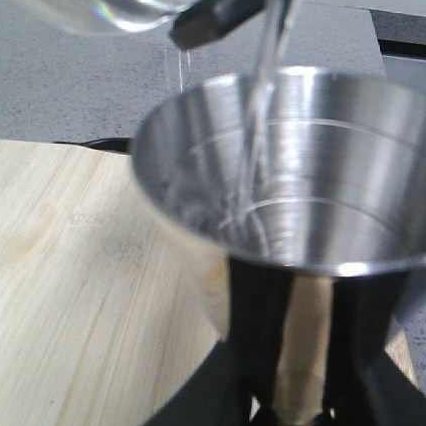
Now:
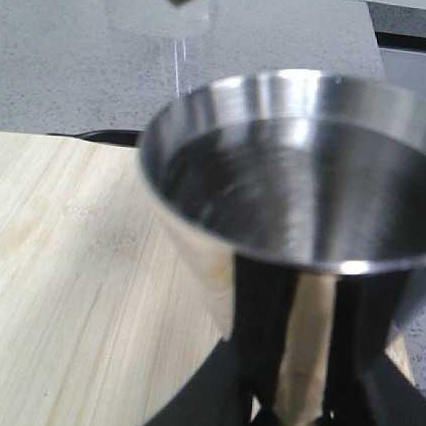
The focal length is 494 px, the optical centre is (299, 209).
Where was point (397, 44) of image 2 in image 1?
[400, 52]
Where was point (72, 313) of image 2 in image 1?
[79, 320]
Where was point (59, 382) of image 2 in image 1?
[66, 388]
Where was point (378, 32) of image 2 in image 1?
[381, 40]
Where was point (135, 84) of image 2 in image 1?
[140, 93]
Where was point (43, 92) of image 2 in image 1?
[50, 101]
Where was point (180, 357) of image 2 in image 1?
[185, 364]
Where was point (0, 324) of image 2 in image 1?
[7, 330]
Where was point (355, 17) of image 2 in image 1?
[358, 25]
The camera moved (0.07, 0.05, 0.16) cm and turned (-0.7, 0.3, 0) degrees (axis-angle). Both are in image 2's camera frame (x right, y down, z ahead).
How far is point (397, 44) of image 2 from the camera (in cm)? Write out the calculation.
In image 1: (400, 52)
Lens distortion: small
Corrected for the turn = (400, 52) rotated by (0.7, -0.3, 0) degrees = (398, 45)
Shift in x = 398 - 397 = 1 px, too small to triangulate
Depth by eye ≈ 73.5 cm
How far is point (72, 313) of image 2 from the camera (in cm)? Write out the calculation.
In image 1: (79, 320)
Lens distortion: small
Corrected for the turn = (79, 320) rotated by (0.7, -0.3, 0) degrees = (76, 314)
Shift in x = 76 - 72 = 4 px, too small to triangulate
Depth by eye ≈ 20.2 cm
